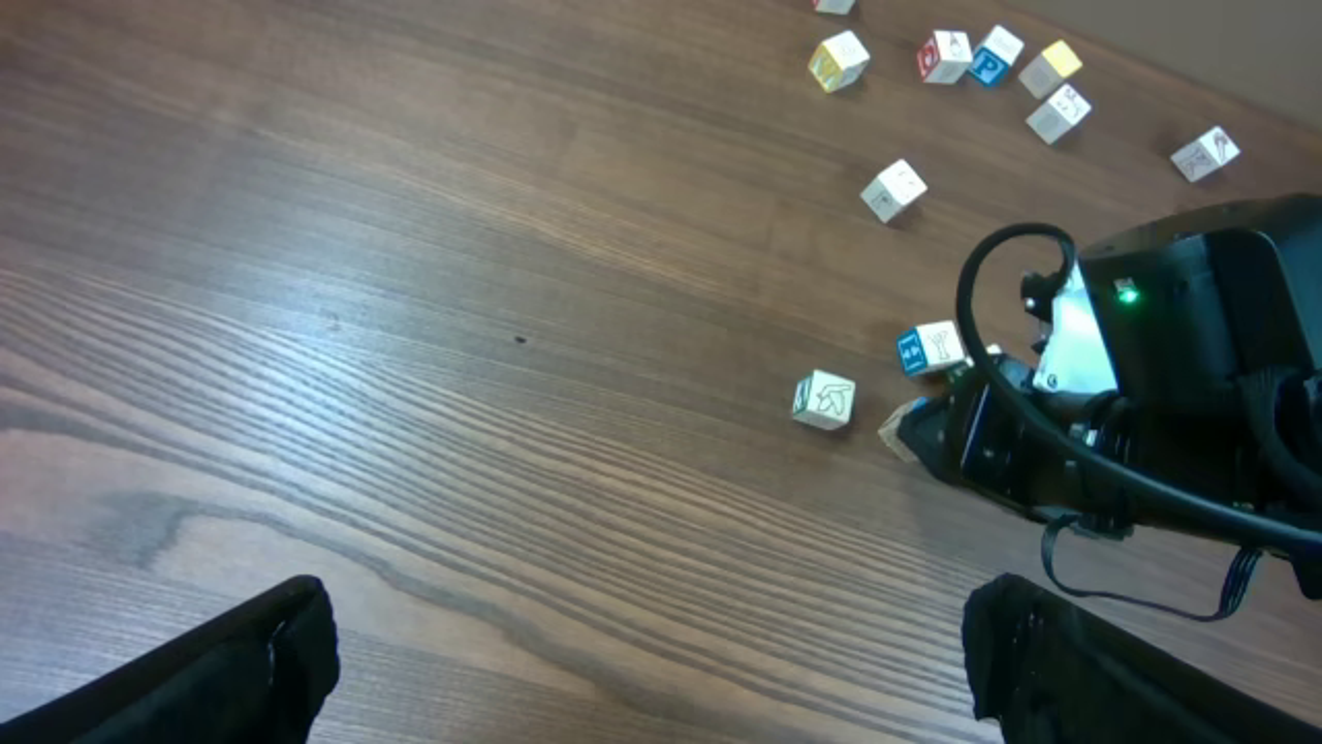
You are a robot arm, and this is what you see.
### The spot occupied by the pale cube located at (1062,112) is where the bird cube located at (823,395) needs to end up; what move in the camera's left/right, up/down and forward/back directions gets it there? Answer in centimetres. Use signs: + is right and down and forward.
[22.7, -23.1, 11.1]

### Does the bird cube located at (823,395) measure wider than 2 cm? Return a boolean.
true

